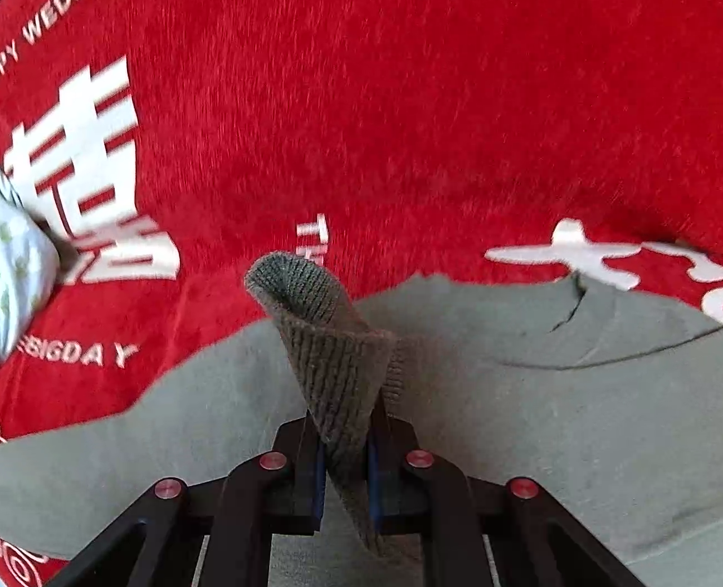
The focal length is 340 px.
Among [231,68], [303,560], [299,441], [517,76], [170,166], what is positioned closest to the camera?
[299,441]

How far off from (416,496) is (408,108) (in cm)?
23.4

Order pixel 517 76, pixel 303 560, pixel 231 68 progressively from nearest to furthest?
1. pixel 303 560
2. pixel 517 76
3. pixel 231 68

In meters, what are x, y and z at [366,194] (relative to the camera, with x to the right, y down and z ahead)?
(0.004, -0.084, 0.281)

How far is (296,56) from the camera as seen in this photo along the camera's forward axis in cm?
21.1

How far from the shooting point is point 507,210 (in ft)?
0.898

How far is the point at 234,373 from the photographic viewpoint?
218 mm

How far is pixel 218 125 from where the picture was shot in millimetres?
251

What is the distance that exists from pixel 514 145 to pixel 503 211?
0.225 feet

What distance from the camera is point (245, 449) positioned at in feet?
0.591

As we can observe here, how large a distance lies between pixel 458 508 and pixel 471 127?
0.236 m

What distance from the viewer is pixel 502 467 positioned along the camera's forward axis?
15.7cm

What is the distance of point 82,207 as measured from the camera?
0.320m

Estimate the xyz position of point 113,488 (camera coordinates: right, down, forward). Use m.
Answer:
(-0.185, 0.146, 0.175)

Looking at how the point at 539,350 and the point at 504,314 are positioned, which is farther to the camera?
the point at 504,314

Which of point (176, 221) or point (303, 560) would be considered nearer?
point (303, 560)

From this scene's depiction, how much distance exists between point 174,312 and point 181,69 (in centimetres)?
24.9

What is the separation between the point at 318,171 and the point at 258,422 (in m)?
0.194

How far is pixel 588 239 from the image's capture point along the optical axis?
0.930ft

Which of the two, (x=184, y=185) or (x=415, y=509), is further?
(x=184, y=185)

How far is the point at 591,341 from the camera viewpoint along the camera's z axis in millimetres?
197

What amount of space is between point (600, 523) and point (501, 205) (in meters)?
0.250

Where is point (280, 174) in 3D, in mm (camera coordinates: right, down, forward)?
(-66, -100, 268)
